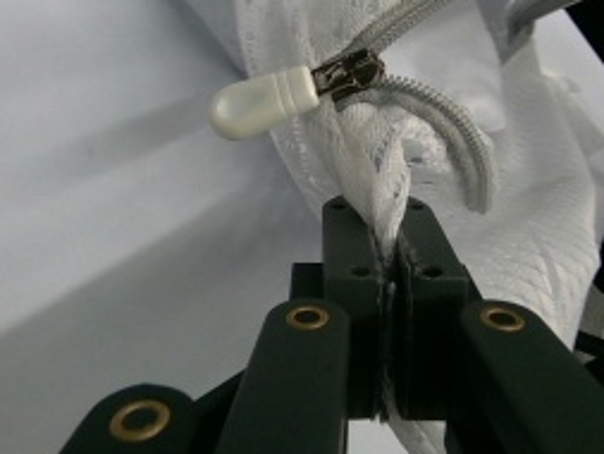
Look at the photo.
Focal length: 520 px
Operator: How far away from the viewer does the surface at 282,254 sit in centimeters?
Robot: 13.9 cm.
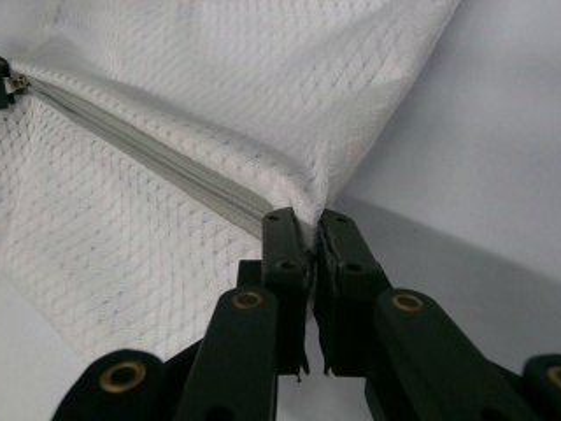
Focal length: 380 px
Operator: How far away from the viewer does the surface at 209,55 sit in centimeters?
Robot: 18.3 cm.
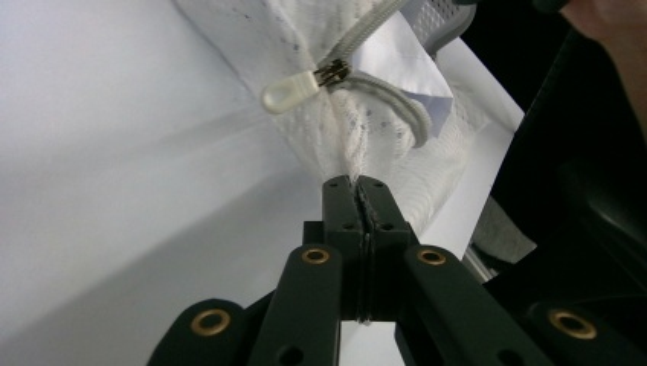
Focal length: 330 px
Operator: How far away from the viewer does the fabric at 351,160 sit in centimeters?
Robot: 12.2 cm.
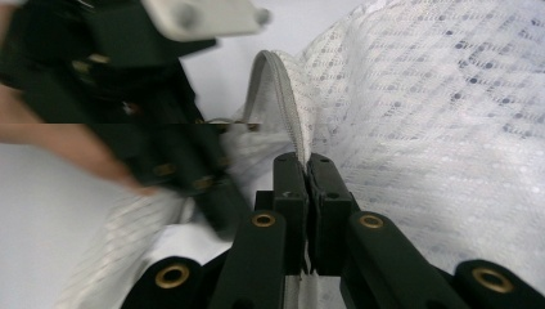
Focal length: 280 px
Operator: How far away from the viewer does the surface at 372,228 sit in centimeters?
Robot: 6.6 cm.
